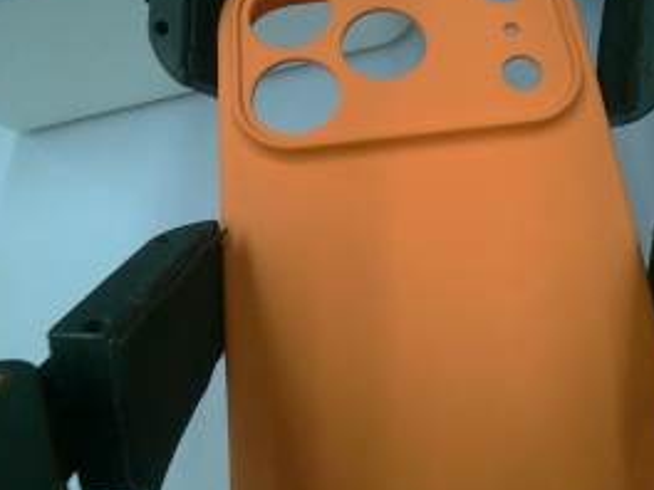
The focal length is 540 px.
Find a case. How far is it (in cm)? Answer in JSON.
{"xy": [434, 295], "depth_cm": 8.6}
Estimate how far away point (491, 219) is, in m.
0.089
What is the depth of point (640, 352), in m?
0.083
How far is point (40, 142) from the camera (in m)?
0.330
